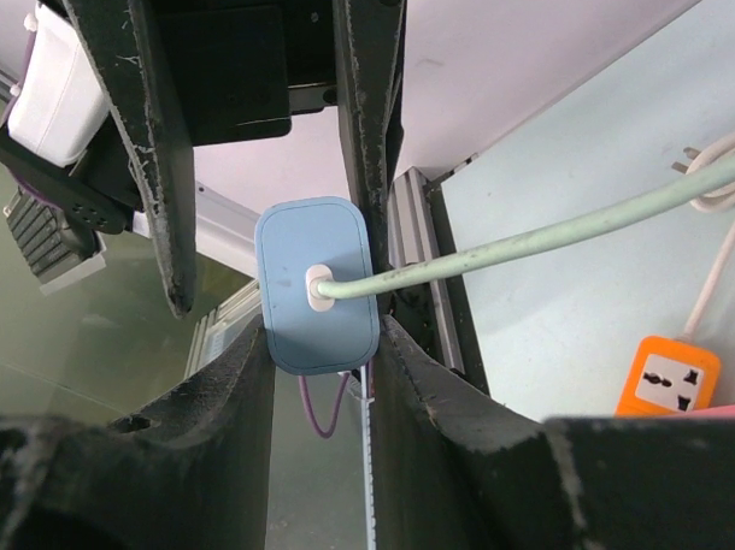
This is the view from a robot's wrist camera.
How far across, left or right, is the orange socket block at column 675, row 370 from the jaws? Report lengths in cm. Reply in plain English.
With respect to the gripper tips, the lateral displacement of the orange socket block at column 675, row 370 is 23.9 cm right.
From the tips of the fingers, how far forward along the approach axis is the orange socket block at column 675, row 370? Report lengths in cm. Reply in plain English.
In the gripper's forward direction, the gap from the tips to the orange socket block at column 675, row 370 measures 8.5 cm.
